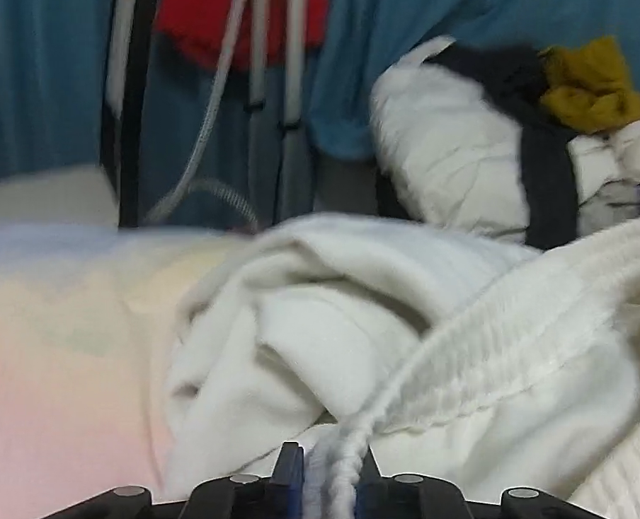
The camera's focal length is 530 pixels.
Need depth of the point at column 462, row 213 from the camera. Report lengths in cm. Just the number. 85.3
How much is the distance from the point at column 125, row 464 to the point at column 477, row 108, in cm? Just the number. 97.3
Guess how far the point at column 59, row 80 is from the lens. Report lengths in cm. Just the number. 129.5
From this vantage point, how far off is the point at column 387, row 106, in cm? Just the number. 105.6
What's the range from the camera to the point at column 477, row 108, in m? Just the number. 1.011
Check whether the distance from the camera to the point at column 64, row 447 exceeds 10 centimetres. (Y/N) Y.
